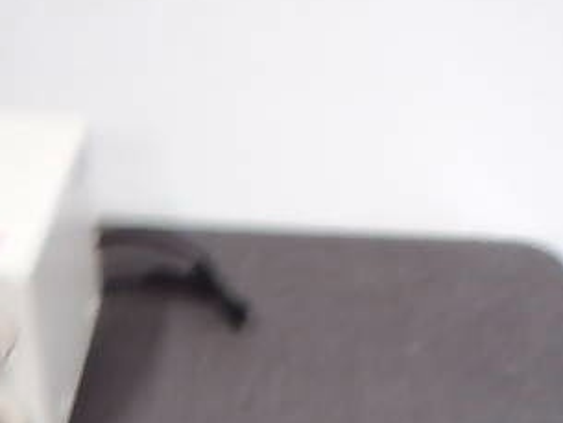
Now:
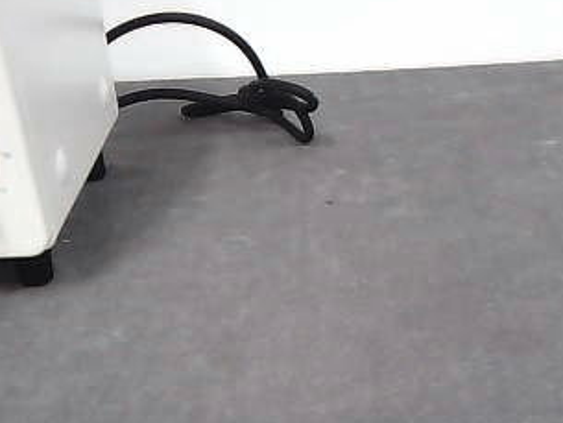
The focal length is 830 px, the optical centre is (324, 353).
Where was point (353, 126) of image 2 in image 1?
[274, 310]
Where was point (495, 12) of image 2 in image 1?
[396, 200]
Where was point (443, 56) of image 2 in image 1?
[353, 225]
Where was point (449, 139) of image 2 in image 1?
[343, 334]
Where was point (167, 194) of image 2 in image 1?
[130, 382]
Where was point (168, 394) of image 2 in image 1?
out of view
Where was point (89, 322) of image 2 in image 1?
out of view
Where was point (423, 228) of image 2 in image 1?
out of view
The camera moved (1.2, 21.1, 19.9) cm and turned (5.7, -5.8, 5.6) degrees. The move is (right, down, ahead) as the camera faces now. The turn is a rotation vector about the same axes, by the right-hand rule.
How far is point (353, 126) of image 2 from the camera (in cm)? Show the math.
In image 1: (274, 310)
Lens distortion: small
Without the rotation = (274, 310) rotated by (-5.7, 5.8, -5.6) degrees = (358, 394)
Shift in y = 394 - 126 = 268 px
Pixels from centre = 394 - 353 = 41 px
Depth = (focal length × move down - pixels from centre × move ahead) / shift = (830 × 21.1 - 41 × 19.9) / 268 = (17513 - 815.9) / 268 = 16697.1 / 268 = 62.3 cm
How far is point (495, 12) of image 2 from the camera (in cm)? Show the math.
In image 1: (396, 200)
Lens distortion: small
Without the rotation = (396, 200) rotated by (-5.7, 5.8, -5.6) degrees = (469, 272)
Shift in y = 272 - 12 = 260 px
Pixels from centre = 272 - 353 = -81 px
Depth = (focal length × move down - pixels from centre × move ahead) / shift = (830 × 21.1 - (-81) × 19.9) / 260 = (17513 - (-1611.9)) / 260 = 19124.9 / 260 = 73.6 cm
